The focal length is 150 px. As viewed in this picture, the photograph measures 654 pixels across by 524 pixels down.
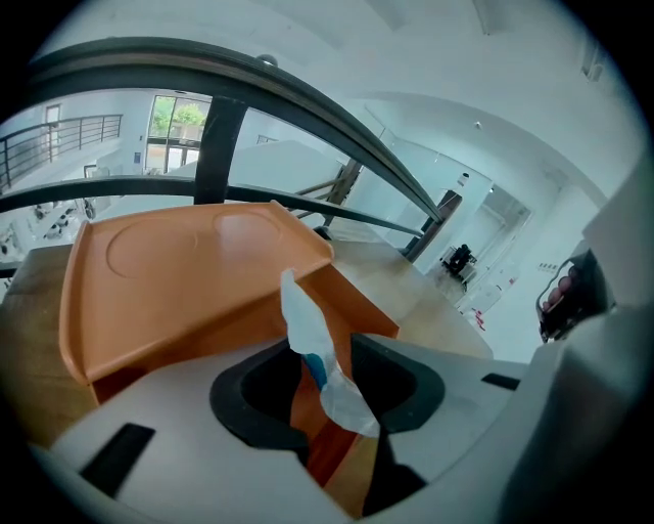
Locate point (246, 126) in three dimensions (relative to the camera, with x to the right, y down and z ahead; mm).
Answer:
(-3783, -6372, 5392)

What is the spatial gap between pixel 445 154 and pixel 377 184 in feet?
6.455

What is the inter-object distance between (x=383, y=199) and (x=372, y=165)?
4149mm

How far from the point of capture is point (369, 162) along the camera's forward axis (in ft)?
1.294

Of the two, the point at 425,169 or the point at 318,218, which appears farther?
the point at 425,169

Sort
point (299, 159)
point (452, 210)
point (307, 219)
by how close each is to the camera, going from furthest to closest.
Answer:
point (307, 219) → point (299, 159) → point (452, 210)

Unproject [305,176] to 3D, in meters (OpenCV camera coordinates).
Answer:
(-0.303, -1.163, 1.941)

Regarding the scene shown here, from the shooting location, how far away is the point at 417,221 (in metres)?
3.451

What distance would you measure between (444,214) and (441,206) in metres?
0.081

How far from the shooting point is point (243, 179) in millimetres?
1517

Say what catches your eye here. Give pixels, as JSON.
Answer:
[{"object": "orange box", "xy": [183, 276]}, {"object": "crumpled tissue", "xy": [304, 325]}]

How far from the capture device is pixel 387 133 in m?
3.420

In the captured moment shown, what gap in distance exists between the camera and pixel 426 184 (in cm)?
326.6

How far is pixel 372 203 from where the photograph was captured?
4283 mm

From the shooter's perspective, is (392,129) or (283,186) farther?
(392,129)

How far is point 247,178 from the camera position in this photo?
1539 mm

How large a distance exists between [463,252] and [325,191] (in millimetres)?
5727

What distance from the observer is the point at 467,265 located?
4.736 m
